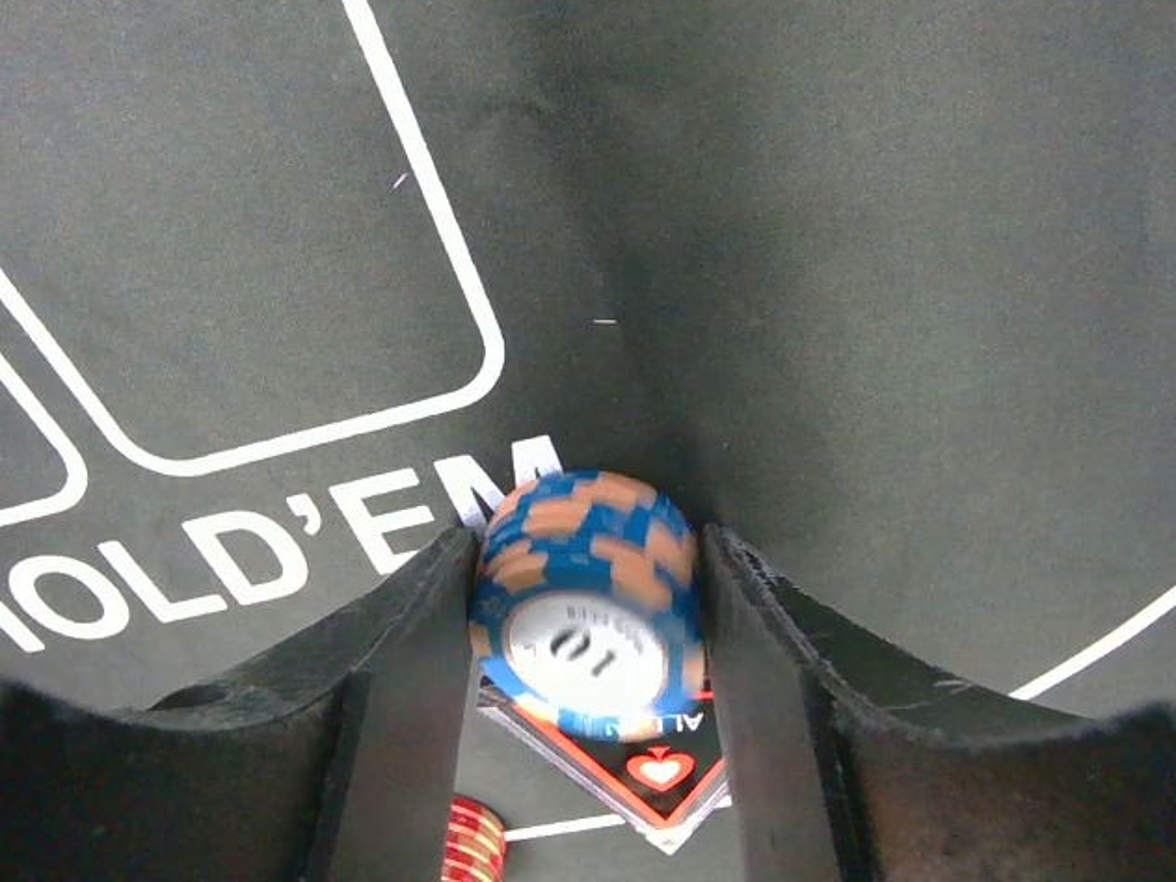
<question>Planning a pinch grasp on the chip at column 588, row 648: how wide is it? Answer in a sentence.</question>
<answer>Measured across, the chip at column 588, row 648 comes to 0.035 meters.</answer>
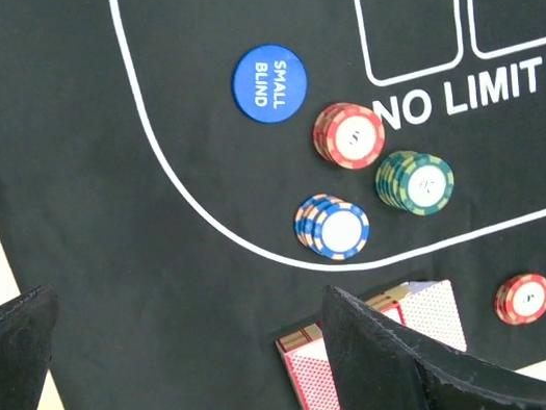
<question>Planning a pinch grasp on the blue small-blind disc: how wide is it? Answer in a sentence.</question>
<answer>Measured across, the blue small-blind disc comes to 0.049 meters.</answer>
